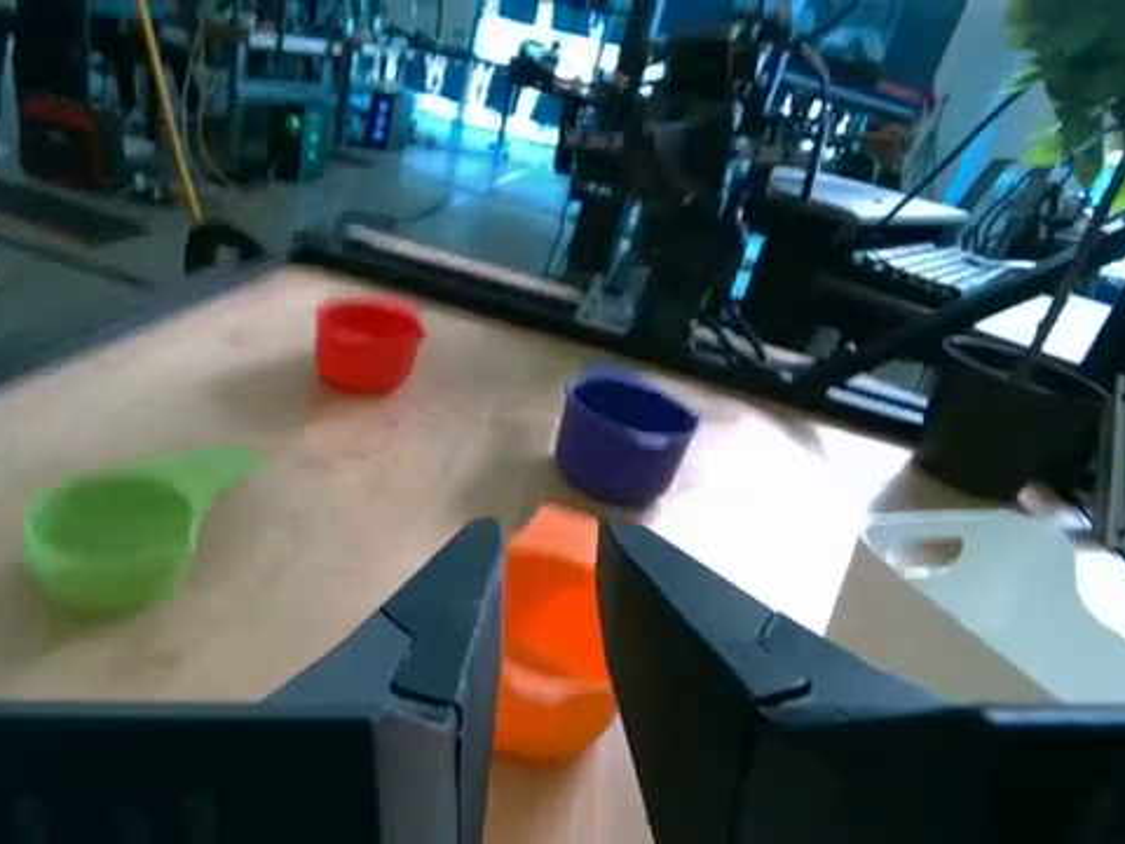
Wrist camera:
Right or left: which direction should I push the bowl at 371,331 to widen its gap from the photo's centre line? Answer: left
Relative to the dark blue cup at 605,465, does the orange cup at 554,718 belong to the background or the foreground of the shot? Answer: the foreground
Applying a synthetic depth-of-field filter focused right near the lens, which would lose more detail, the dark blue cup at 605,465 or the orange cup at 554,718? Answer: the dark blue cup
